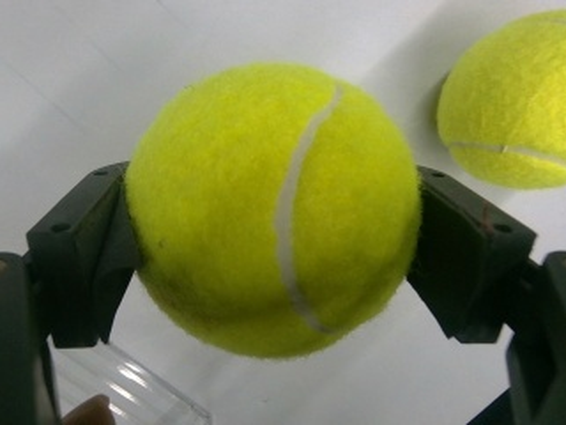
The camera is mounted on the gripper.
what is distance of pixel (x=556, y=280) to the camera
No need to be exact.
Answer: 72 millimeters
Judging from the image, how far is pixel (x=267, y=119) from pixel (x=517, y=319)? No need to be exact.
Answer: 64 millimeters
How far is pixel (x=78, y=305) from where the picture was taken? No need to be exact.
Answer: 73 millimeters
